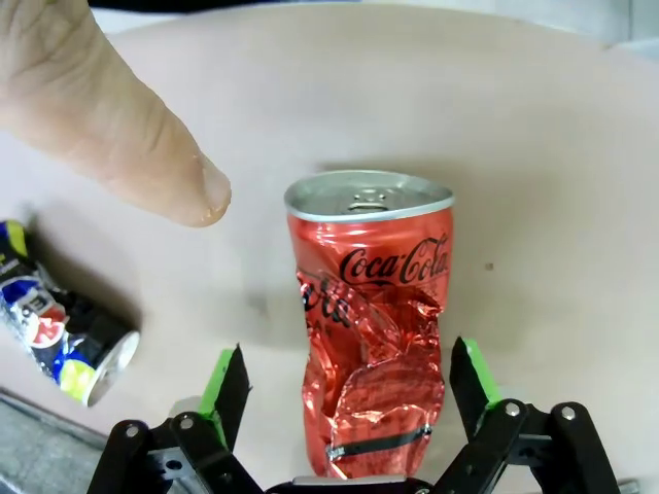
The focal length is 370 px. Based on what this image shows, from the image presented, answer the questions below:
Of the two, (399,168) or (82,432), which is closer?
(399,168)

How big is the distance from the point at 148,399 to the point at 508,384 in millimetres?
204

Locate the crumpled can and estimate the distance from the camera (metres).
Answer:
[377,329], 0.106 metres

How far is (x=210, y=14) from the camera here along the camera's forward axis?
0.382 feet

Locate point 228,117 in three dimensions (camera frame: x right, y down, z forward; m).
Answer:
(-0.037, -0.052, 0.132)

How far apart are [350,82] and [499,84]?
0.052 m

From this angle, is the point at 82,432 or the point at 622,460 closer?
the point at 622,460

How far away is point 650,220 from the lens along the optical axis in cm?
11.5

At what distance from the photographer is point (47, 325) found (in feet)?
0.462

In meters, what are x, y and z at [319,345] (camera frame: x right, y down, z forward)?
(-0.003, 0.028, 0.118)

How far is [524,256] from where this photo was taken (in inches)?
5.21

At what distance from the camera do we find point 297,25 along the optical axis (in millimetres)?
115

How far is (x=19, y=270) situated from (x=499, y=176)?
0.739 feet

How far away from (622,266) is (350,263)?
0.121 m

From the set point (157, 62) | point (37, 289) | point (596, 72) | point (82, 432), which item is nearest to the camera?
point (596, 72)

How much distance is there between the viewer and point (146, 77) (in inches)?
5.12

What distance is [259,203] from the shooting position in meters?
0.143

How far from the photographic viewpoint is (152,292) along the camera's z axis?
171 millimetres
